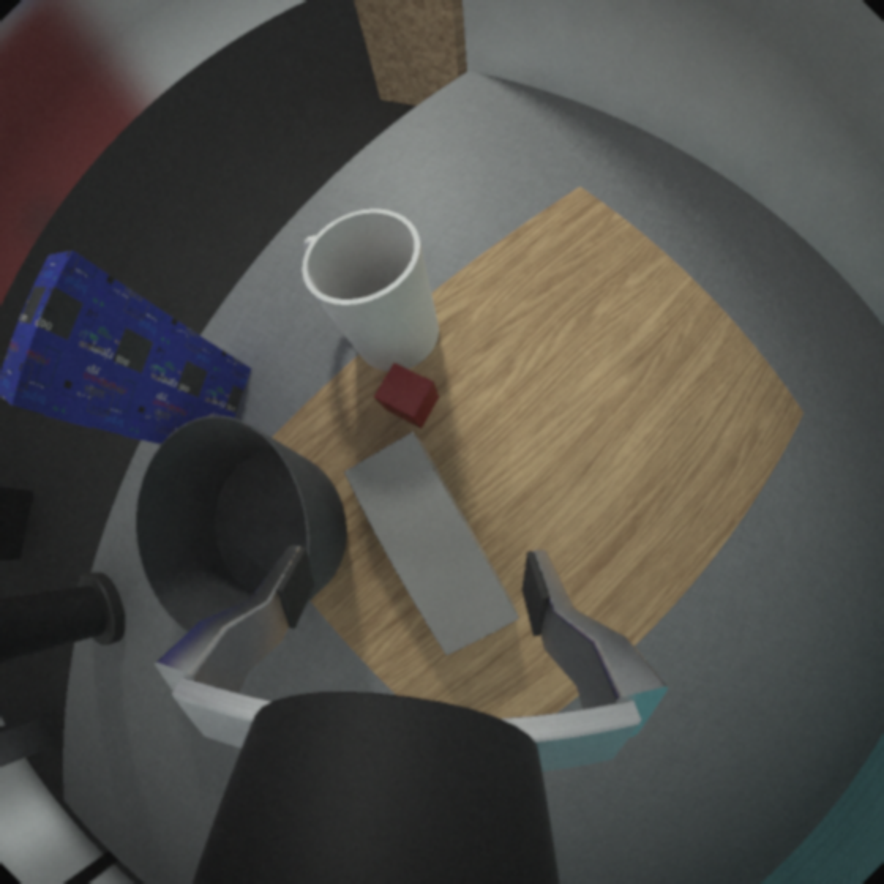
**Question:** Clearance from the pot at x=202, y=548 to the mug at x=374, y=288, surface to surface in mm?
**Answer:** 84

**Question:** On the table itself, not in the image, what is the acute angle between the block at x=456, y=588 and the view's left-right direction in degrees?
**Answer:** 61

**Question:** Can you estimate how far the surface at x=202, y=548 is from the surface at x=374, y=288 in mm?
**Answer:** 267

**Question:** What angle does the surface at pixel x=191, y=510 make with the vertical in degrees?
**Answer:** 6

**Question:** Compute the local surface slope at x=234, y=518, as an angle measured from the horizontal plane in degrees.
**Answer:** 0

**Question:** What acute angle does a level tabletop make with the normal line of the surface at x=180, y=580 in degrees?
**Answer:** 6

